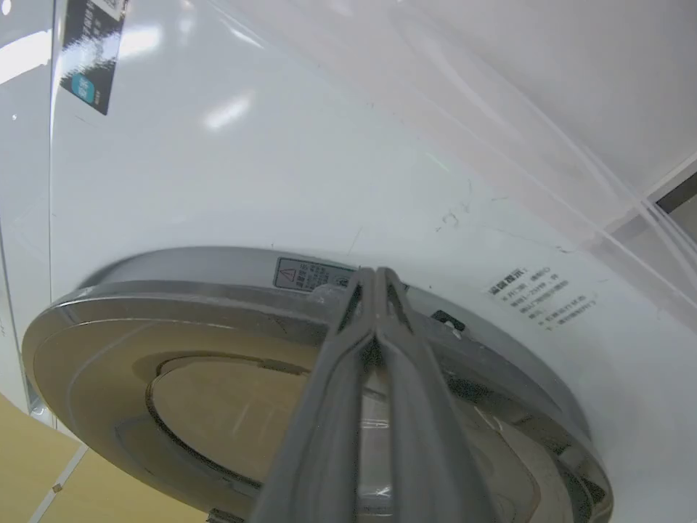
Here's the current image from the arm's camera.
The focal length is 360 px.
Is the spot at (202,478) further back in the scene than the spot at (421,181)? yep
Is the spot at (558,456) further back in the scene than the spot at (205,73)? yep
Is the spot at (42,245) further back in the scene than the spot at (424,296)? yep
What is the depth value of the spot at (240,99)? approximately 5.7 in
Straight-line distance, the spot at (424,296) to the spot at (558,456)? approximately 4.3 in
